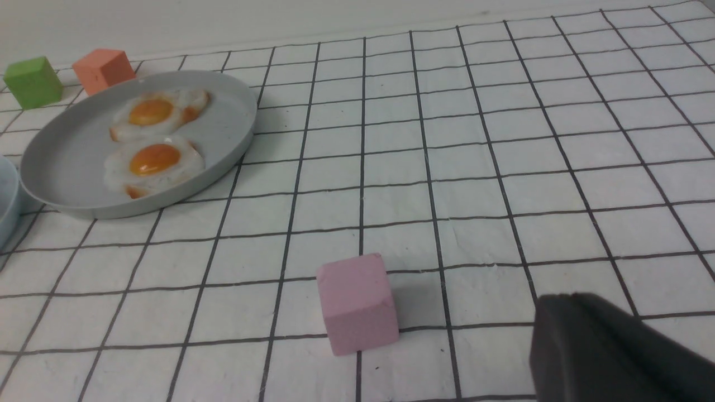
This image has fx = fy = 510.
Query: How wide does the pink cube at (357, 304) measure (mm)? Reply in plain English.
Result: Side to side, the width of the pink cube at (357, 304) is about 34 mm.
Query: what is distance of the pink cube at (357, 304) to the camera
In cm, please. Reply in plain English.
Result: The pink cube at (357, 304) sits 24.1 cm from the camera.
